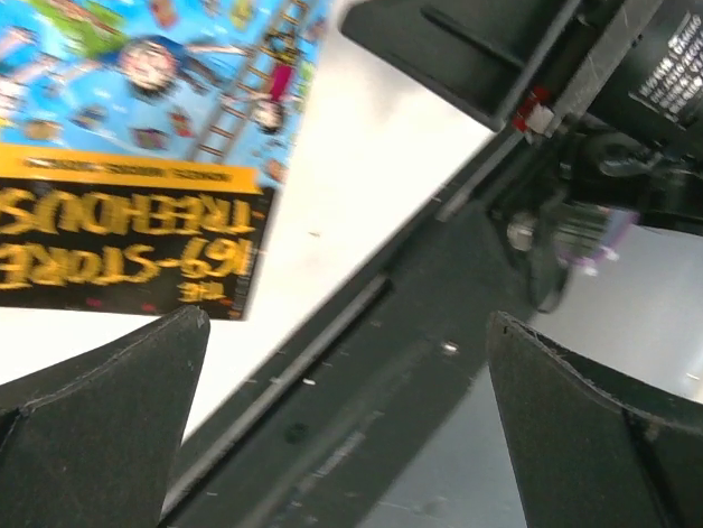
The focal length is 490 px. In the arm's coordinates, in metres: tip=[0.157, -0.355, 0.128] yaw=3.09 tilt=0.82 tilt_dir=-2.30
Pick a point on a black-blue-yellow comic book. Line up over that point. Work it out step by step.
Black-blue-yellow comic book: pixel (131, 91)
Where the gripper would land: (230, 249)
Error right in the picture ≈ -0.038 m
Error up in the picture ≈ 0.070 m
Picture right, in the arm's axes = (cos(yaw), sin(yaw)) = (cos(3.09), sin(3.09)) = (-0.999, 0.052)
Picture up, in the arm's axes = (-sin(yaw), cos(yaw)) = (-0.052, -0.999)
Move = error right × picture right + error up × picture up = -0.038 × (-0.999, 0.052) + 0.070 × (-0.052, -0.999) = (0.034, -0.072) m
New position = tip + move = (0.157, -0.355) + (0.034, -0.072) = (0.191, -0.427) m
Length of the move = √(0.034² + (-0.072)²) = 0.080 m
Lined up to begin with (within 0.02 m)? 0.080 ≥ 0.02, so no
